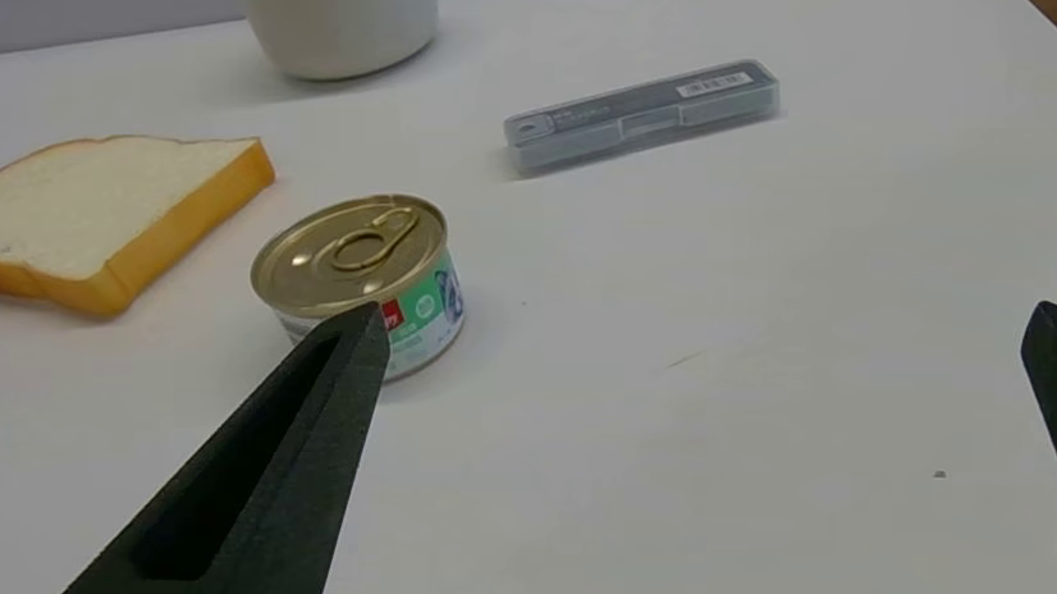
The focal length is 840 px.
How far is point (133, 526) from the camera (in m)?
0.08
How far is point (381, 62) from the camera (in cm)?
48.7
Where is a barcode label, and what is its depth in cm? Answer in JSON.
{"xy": [735, 80], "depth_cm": 38.5}
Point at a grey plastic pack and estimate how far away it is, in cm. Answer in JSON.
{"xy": [632, 118], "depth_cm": 36.9}
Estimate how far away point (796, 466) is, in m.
0.24
